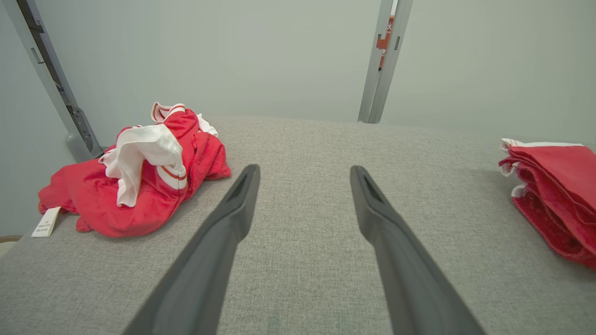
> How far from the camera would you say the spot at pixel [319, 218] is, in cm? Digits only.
23.1
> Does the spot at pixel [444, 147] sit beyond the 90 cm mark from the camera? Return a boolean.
False
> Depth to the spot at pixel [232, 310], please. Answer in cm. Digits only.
16.5
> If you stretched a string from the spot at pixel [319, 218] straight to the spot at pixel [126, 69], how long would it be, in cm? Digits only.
78.7
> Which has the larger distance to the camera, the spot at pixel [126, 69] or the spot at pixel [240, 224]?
spot at pixel [126, 69]
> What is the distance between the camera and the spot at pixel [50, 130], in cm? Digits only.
52.7
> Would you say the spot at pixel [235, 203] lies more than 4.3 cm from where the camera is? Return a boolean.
True
